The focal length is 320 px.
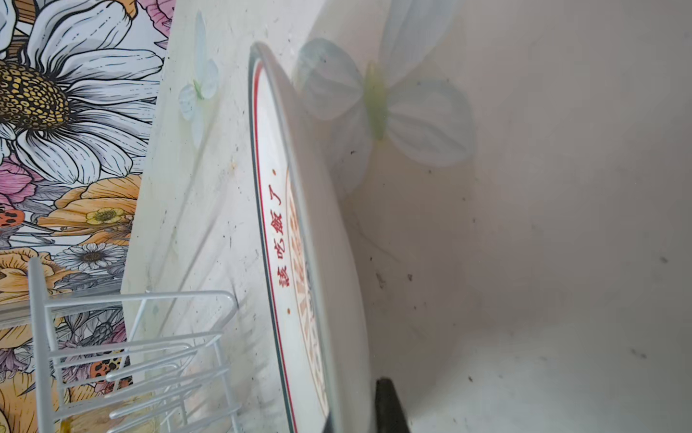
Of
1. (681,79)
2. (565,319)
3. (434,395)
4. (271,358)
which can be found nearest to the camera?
(681,79)

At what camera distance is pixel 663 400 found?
7.3 cm

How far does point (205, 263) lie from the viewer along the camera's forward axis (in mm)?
327

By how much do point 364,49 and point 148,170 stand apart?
0.476 metres

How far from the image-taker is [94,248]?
731mm

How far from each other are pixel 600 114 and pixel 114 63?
50.7 centimetres

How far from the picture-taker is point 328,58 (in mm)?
161

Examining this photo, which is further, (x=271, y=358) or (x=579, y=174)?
(x=271, y=358)

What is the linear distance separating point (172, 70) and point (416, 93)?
356 millimetres

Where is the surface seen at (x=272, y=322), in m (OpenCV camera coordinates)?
(-0.047, 0.064, 0.212)

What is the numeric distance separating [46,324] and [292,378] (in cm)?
12.3

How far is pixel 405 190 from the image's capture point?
0.129 meters

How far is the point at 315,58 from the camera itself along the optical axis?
0.555 ft

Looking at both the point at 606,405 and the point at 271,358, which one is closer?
the point at 606,405

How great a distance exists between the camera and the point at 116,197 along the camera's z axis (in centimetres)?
61.5

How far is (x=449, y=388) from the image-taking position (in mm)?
118

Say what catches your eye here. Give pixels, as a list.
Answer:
- orange sunburst [300,270]

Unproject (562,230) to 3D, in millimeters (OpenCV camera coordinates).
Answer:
(61, 4, 86)
